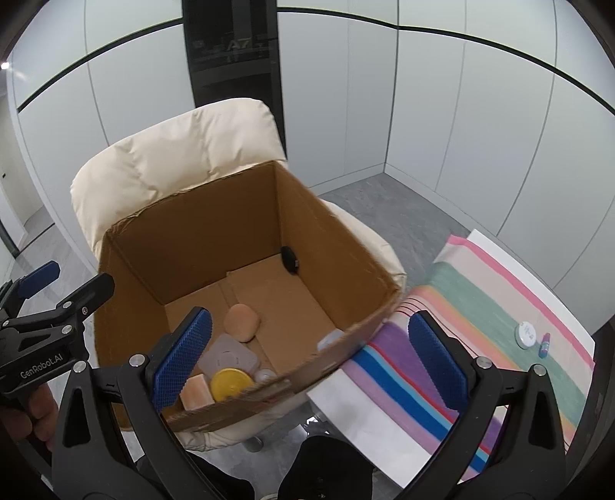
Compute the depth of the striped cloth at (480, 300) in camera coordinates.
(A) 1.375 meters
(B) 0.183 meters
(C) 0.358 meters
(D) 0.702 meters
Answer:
C
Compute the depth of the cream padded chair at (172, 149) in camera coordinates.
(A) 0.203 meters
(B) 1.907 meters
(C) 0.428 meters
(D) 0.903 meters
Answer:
C
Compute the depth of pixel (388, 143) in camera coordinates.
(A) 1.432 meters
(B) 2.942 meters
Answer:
A
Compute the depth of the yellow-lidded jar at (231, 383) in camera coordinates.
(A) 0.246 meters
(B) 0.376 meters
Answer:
A
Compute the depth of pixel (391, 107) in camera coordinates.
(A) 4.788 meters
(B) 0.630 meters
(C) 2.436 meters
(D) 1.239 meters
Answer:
D
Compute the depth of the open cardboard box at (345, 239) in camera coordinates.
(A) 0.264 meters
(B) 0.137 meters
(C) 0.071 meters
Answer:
A
